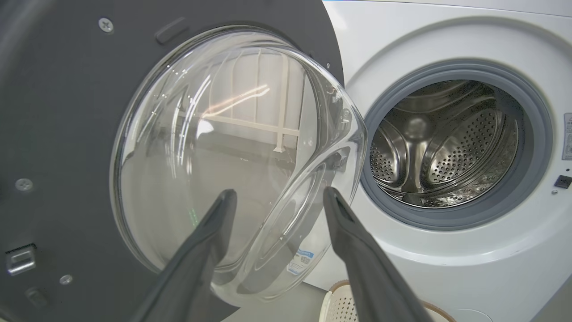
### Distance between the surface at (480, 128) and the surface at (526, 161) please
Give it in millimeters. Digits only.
296

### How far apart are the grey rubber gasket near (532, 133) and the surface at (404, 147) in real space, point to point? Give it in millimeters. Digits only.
361

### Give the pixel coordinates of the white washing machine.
(447, 268)

